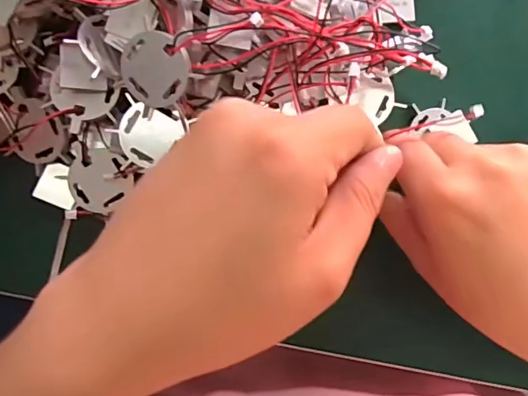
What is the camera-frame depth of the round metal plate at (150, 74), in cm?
20.8
